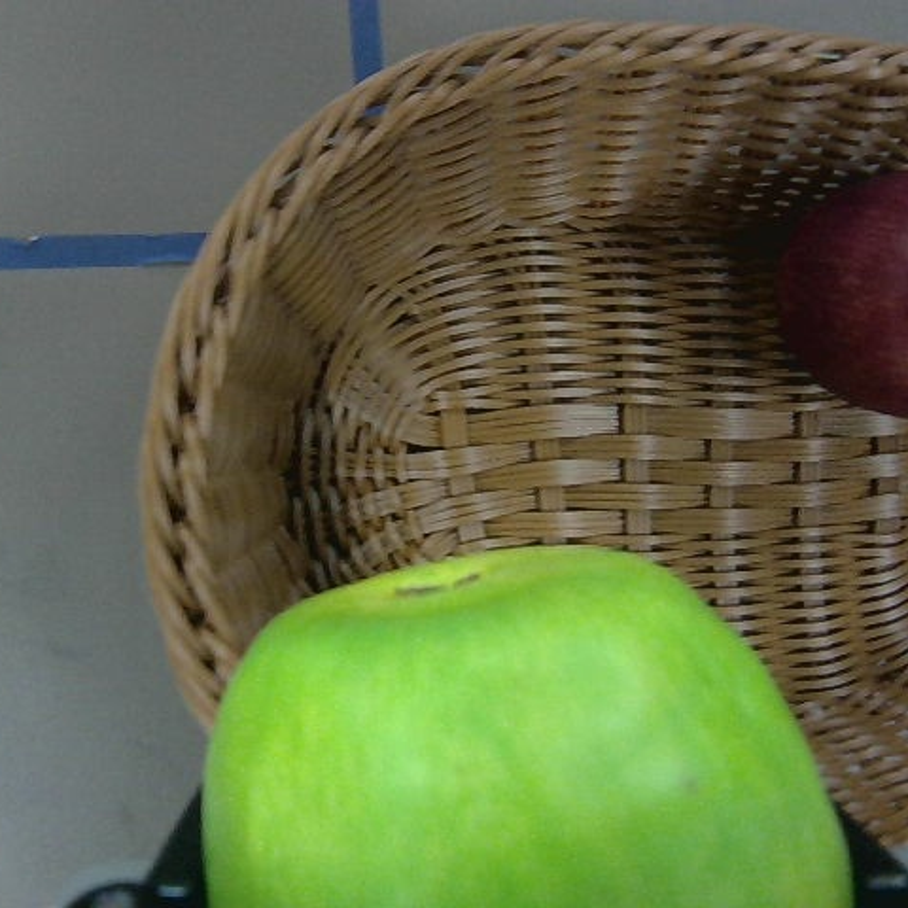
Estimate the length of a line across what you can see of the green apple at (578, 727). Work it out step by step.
Actual span ≈ 9.0 cm
Edges: (216, 727), (799, 727)
Apparent span = 799 - 216 = 583 px
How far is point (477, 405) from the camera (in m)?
0.287
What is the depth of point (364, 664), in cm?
13.2
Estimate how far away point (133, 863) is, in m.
0.276
